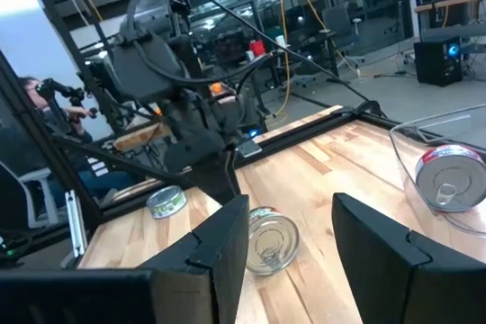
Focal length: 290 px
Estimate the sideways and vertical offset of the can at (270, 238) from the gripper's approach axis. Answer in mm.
left: 9 mm and down: 175 mm

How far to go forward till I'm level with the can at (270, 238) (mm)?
~230 mm

